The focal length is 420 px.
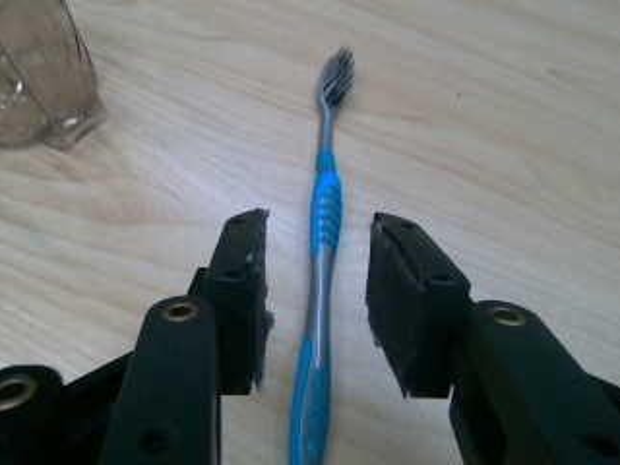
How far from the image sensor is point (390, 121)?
0.665 ft

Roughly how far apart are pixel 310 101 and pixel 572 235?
129 millimetres

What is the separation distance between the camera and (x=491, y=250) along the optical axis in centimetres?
17.5

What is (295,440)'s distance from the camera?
0.445ft

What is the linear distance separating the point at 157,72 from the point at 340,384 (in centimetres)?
17.2

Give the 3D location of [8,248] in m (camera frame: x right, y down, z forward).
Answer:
(-0.123, 0.007, 0.164)

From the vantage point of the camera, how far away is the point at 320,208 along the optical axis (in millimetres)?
167

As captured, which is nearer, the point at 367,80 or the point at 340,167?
the point at 340,167

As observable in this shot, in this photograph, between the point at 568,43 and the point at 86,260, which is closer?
the point at 86,260

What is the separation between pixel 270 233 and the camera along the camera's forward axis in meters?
0.173

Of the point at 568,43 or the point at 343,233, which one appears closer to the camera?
the point at 343,233

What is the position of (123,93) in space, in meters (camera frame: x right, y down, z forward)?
(-0.093, -0.069, 0.202)

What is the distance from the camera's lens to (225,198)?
179 mm

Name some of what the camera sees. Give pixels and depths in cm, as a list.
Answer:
- blue toothbrush [318, 281]: 15.6 cm

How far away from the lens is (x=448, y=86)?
0.704ft

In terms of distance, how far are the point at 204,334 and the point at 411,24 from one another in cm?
22.5

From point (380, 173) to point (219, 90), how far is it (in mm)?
89

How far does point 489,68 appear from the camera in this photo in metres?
0.221
